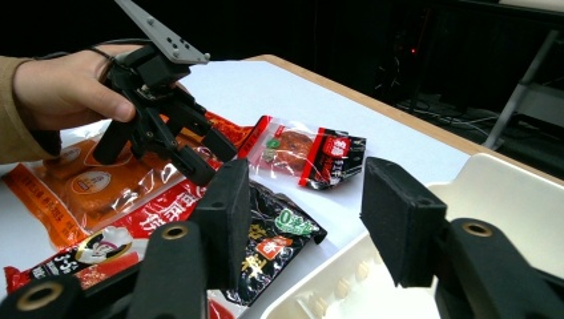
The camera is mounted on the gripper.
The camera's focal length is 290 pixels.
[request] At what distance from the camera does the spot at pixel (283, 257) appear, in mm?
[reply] Close to 231 mm.
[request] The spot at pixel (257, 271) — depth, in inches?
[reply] Around 8.7 in.
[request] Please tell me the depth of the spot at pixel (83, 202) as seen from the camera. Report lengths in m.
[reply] About 0.281 m from the camera.
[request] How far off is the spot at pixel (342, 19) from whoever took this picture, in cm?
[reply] 154.9 cm from the camera.
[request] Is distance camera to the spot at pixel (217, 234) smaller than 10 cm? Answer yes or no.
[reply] yes
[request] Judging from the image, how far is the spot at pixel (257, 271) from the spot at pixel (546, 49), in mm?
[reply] About 1644 mm.
